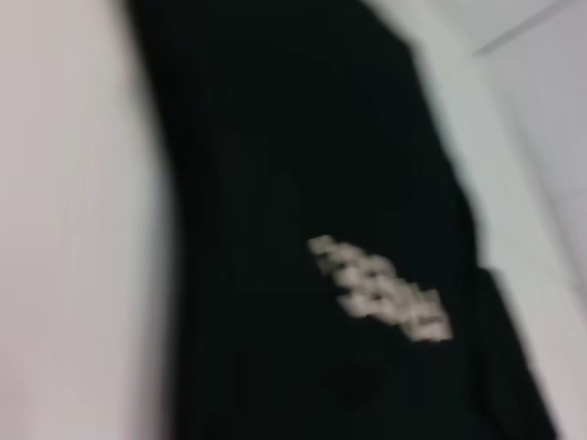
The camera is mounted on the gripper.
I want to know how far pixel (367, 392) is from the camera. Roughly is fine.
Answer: 36 cm.
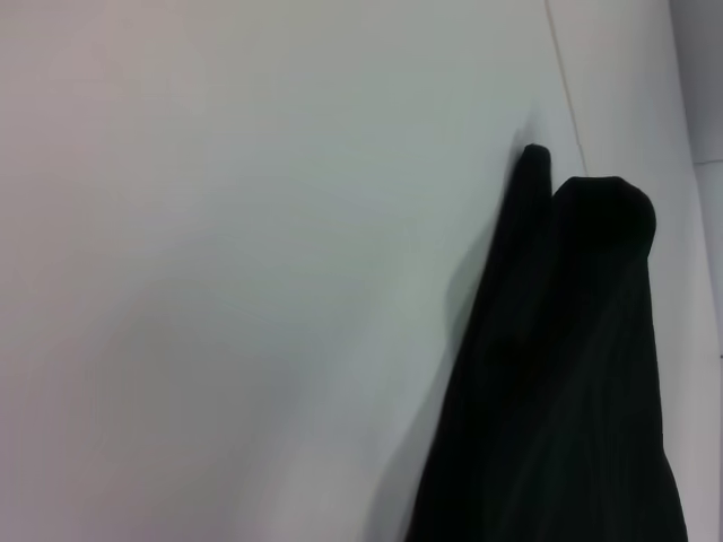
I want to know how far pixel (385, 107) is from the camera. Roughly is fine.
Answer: 21 cm.
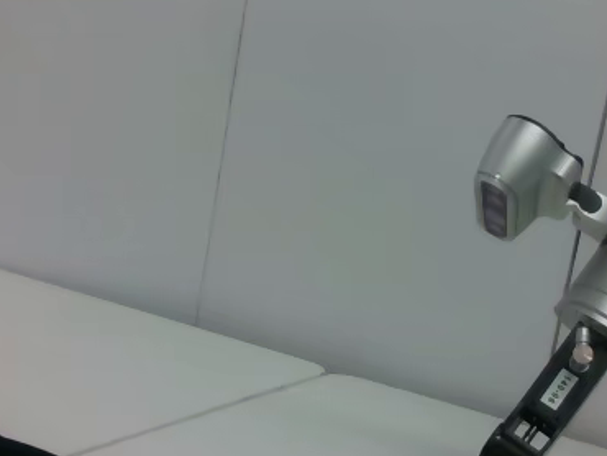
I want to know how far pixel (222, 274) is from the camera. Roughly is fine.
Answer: 100 cm.
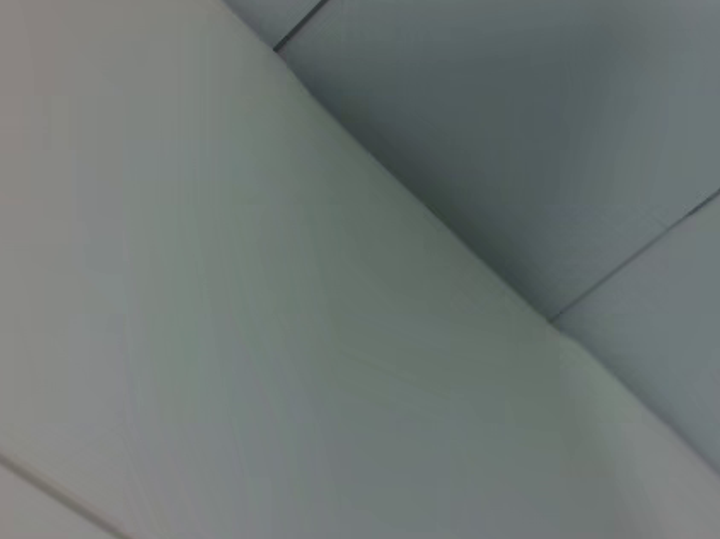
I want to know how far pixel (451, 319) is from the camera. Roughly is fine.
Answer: 69 cm.
